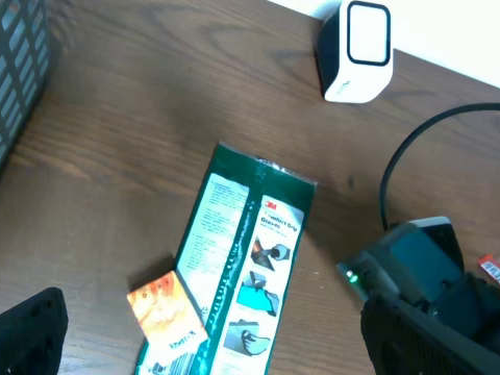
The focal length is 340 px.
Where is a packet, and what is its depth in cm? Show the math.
Pixel: (243, 234)
Endpoints: (176, 257), (285, 296)
Size in the image = √((285 − 176)² + (296 − 257)²) = 116 px
Actual size ≈ 13.6 cm
Depth = focal length × actual size ÷ size in the image = 340 × 13.6 ÷ 116 = 39.9 cm
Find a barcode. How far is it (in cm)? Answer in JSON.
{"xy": [488, 266], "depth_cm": 48.7}
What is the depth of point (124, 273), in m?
0.365
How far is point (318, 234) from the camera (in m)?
0.438
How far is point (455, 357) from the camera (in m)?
0.061
